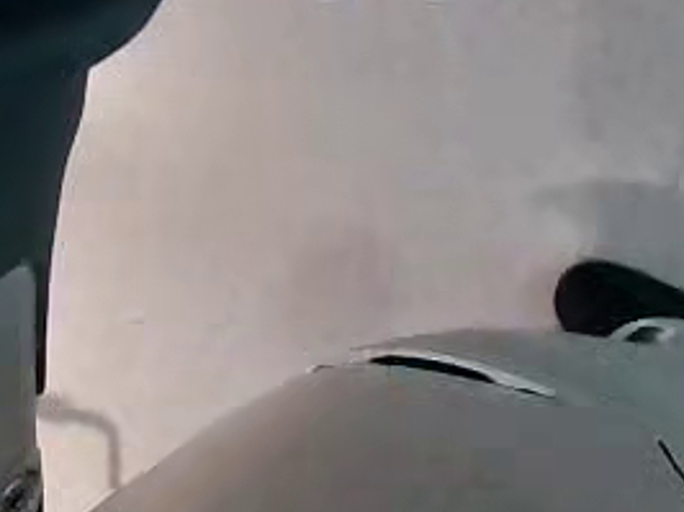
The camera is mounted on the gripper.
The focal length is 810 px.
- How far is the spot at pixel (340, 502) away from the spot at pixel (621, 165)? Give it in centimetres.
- 54.9 centimetres.
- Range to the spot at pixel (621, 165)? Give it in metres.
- 0.600 metres.
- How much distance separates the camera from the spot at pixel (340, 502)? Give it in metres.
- 0.101 metres.
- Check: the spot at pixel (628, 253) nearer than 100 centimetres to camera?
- Yes.
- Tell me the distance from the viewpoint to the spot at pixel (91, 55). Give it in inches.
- 2.9 inches.
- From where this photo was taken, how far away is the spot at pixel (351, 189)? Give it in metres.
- 0.663 metres.
